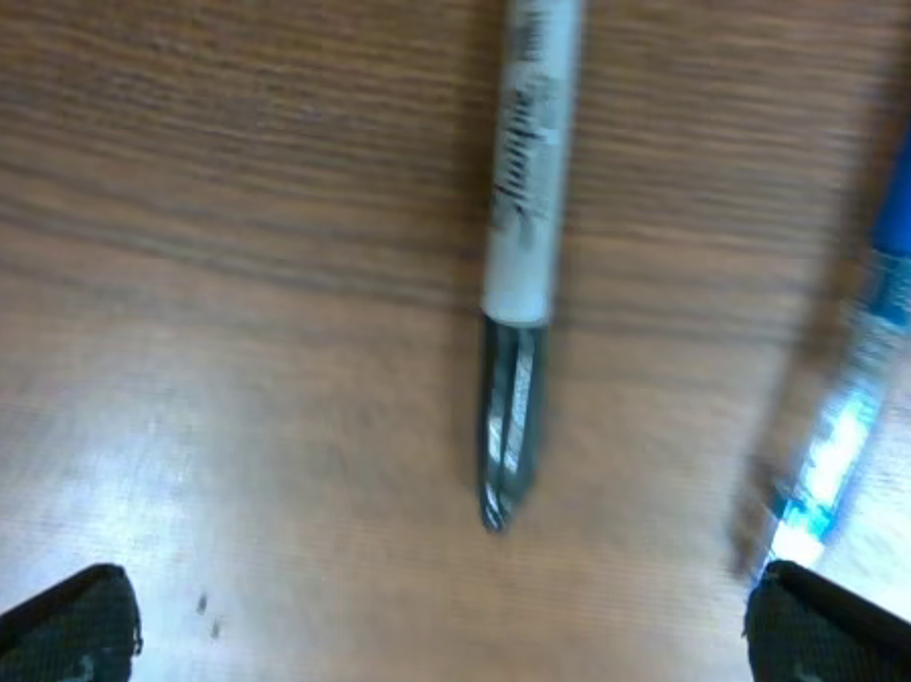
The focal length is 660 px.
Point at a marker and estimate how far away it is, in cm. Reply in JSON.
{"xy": [543, 41], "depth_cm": 10.6}
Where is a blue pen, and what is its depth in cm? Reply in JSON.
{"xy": [885, 310], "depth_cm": 12.2}
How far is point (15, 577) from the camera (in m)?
0.171
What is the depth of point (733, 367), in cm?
13.7
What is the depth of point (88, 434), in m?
0.153
